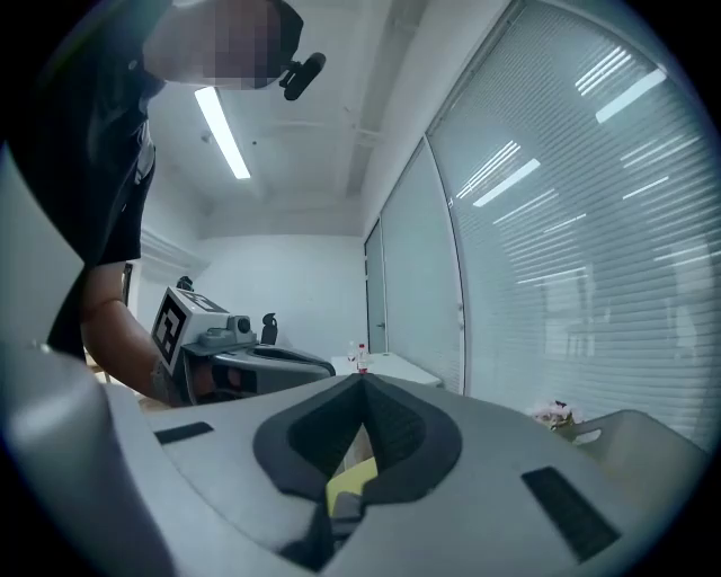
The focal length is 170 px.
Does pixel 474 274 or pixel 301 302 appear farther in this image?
pixel 301 302

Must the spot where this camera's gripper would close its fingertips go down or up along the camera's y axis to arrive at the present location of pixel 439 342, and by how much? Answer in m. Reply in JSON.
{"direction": "down", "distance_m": 0.262}

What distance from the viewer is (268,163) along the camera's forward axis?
2102 mm

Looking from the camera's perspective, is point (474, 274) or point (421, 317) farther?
point (421, 317)

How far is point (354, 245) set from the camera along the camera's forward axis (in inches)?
112.16

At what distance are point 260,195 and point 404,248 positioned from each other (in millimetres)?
2751

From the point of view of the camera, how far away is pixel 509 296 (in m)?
0.520

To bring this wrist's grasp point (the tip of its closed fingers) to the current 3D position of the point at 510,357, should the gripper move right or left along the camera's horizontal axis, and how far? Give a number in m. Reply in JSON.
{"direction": "right", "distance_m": 0.569}

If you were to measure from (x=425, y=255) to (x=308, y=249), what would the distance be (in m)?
2.142

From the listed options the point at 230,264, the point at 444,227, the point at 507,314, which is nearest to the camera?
the point at 507,314

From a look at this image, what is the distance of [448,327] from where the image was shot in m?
0.850

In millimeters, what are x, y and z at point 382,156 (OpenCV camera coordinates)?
(249, -1592, 1740)

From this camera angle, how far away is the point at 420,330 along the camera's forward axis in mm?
1135

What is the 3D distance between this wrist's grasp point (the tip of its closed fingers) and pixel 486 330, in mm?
760

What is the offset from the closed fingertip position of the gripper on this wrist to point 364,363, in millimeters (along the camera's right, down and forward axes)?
(23, 385, 837)

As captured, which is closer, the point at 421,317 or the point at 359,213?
the point at 421,317

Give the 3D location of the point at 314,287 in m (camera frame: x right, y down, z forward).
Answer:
(-0.745, -0.006, 2.649)

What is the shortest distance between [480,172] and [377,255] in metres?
1.576

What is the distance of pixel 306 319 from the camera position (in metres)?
2.558

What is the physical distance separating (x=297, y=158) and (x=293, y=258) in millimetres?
1577

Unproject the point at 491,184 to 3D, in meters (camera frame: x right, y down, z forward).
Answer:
(0.545, -0.437, 0.546)

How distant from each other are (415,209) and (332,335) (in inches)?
83.10

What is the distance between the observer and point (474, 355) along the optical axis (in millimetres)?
674

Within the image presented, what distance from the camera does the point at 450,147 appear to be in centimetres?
73.8

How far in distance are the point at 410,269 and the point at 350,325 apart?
1637mm

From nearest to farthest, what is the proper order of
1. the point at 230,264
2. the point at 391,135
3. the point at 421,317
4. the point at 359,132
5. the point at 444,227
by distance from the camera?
the point at 444,227 < the point at 421,317 < the point at 391,135 < the point at 359,132 < the point at 230,264

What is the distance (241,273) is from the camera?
2493 mm
